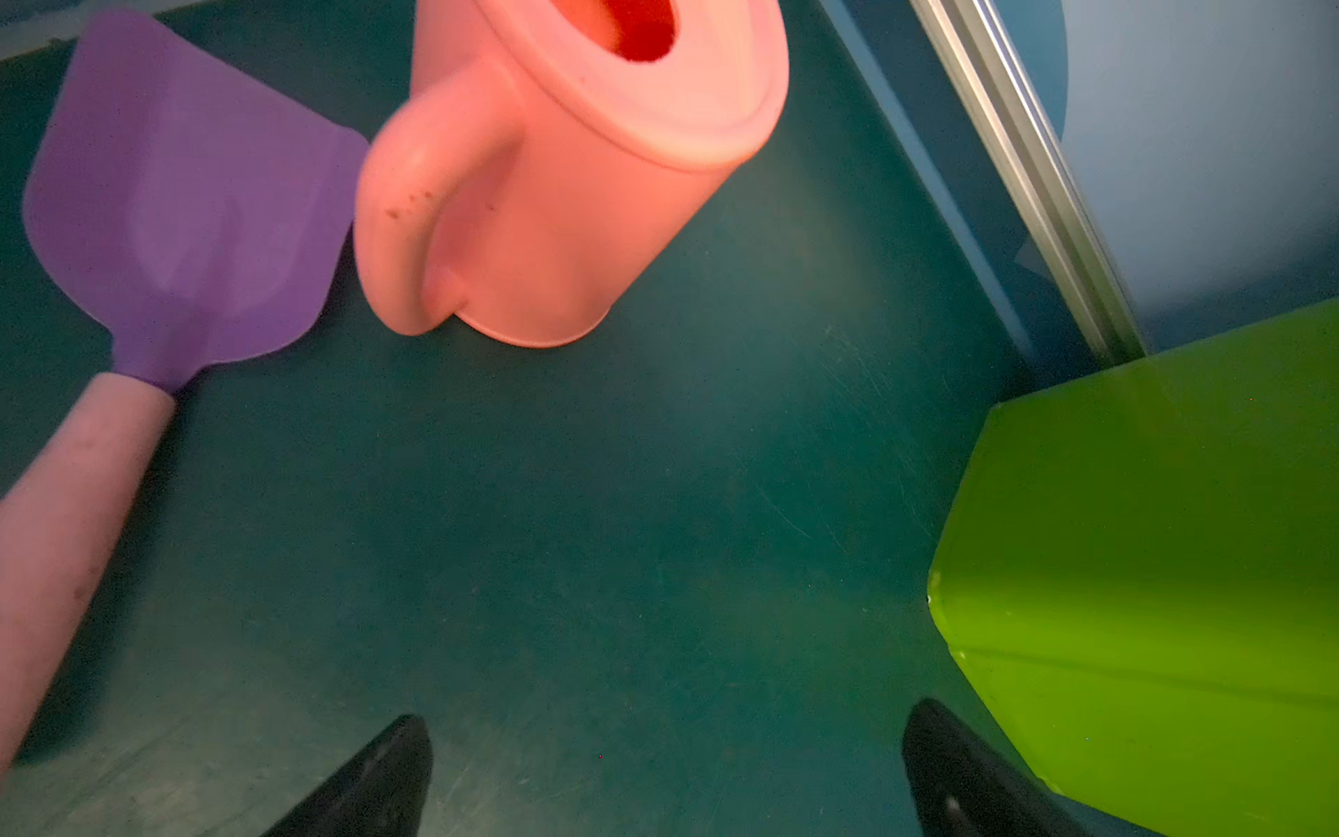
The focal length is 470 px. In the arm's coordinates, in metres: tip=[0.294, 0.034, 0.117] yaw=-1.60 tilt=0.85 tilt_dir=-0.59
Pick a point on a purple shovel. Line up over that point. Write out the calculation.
Purple shovel: at (189, 189)
Where the gripper would land: (512, 649)
Offset right in the picture ≈ -0.111 m
Offset up in the picture ≈ 0.137 m
Picture right, in the arm's axes = (cos(yaw), sin(yaw)) = (cos(-1.60), sin(-1.60)) = (-0.029, -1.000)
Picture up, in the arm's axes = (-sin(yaw), cos(yaw)) = (1.000, -0.029)
Move = offset right × picture right + offset up × picture up = -0.111 × (-0.029, -1.000) + 0.137 × (1.000, -0.029) = (0.140, 0.107) m
Goal = tip + move = (0.294, 0.034) + (0.140, 0.107) = (0.434, 0.141) m
Length of the move = √(0.140² + 0.107²) = 0.176 m
Lined up before moving (within 0.02 m)? 0.176 ≥ 0.02, so no
